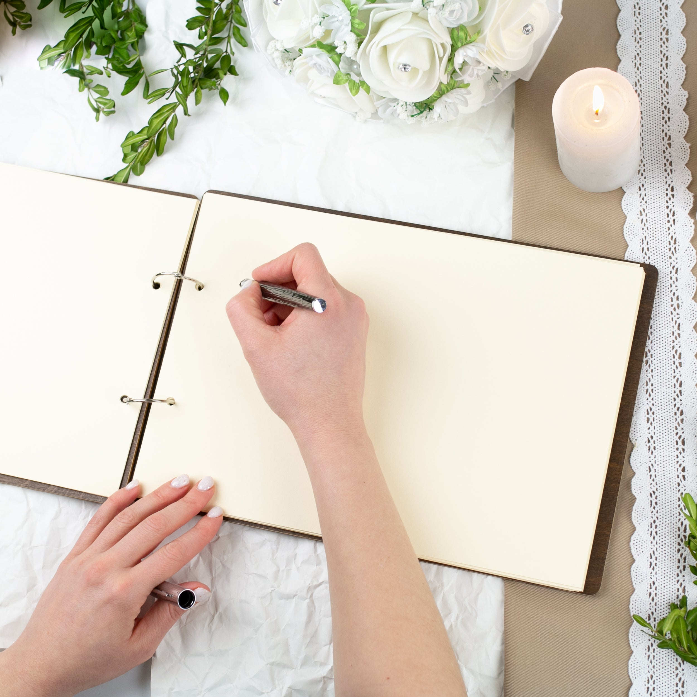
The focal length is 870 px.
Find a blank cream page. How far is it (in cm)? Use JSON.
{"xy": [429, 395], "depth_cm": 56.5}
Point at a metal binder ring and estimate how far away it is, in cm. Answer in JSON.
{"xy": [148, 401], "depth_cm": 56.4}
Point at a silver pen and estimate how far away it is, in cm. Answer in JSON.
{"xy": [287, 295], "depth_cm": 52.1}
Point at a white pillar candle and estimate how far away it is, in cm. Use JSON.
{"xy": [597, 129], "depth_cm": 53.9}
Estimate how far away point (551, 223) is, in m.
0.594
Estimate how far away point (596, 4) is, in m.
0.610
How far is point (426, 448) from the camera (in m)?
0.560
